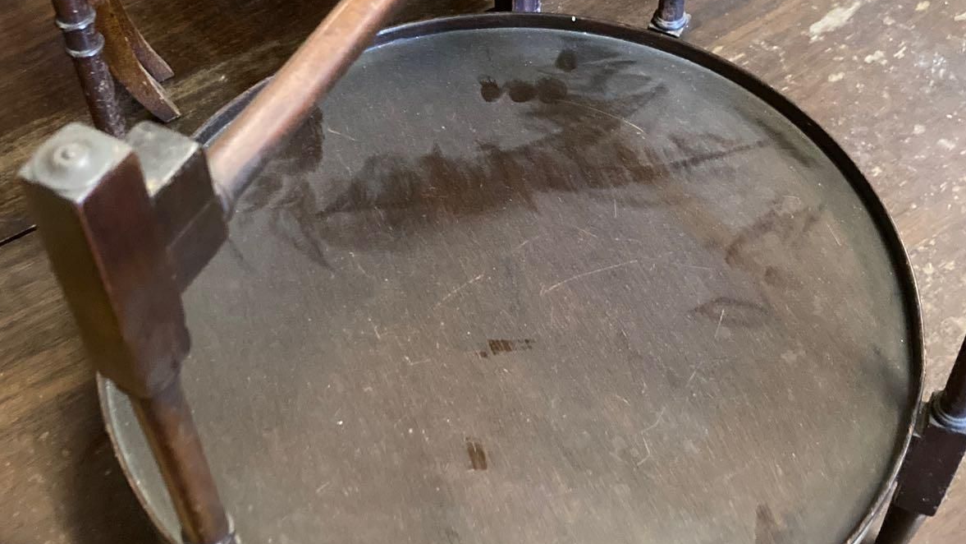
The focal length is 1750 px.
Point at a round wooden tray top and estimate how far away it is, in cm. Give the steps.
Pixel: (545, 357)
Opposite edges: (125, 463), (906, 272)
Apparent size = √((906 − 125)² + (463 − 272)²) = 804 px
Real size ≈ 51.6 cm
Depth = focal length × real size / apparent size = 1750 × 51.6 / 804 = 112.3 cm
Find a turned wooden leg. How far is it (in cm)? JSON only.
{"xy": [149, 371], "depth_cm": 81.7}
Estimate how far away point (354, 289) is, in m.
1.16
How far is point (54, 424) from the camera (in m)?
1.20
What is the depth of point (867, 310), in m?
1.14
